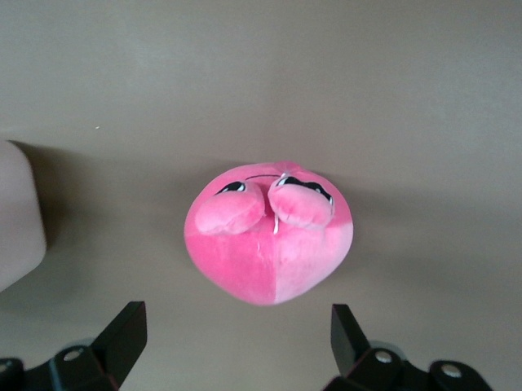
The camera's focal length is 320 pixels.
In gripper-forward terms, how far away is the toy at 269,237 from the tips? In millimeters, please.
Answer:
119 mm
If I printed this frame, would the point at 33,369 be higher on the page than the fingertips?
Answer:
no
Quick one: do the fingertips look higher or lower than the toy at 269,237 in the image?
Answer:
lower
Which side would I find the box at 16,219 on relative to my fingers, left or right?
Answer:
left
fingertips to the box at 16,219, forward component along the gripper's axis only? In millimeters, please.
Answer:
237 mm
